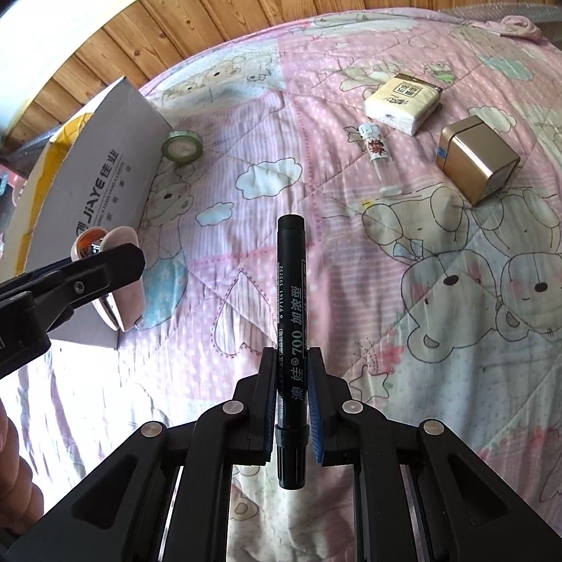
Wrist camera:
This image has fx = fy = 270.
how wide the marker is?
=> 1.3 centimeters.
